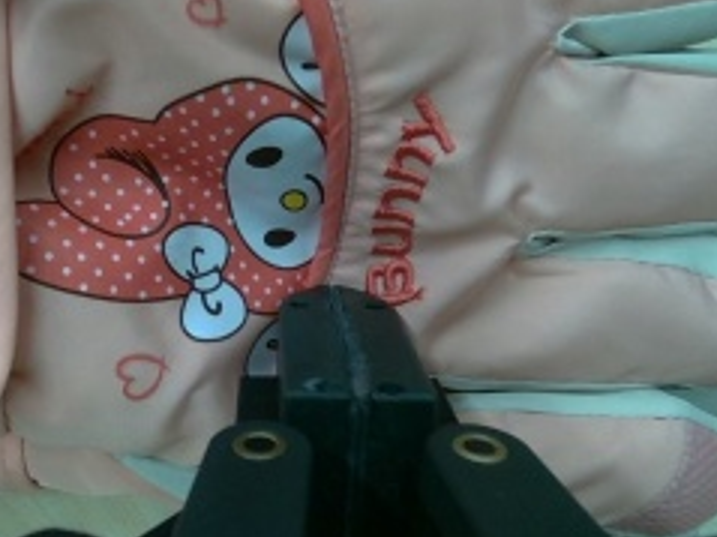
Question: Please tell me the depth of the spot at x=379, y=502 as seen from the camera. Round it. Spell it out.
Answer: Eight centimetres

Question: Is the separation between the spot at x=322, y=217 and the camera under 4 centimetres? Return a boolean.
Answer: False

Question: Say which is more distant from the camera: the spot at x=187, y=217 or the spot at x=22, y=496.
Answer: The spot at x=22, y=496

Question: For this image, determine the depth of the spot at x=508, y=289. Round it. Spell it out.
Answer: Ten centimetres

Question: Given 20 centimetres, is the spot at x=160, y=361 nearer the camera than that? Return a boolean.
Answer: True

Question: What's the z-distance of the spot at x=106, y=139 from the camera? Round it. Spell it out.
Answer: Eight centimetres

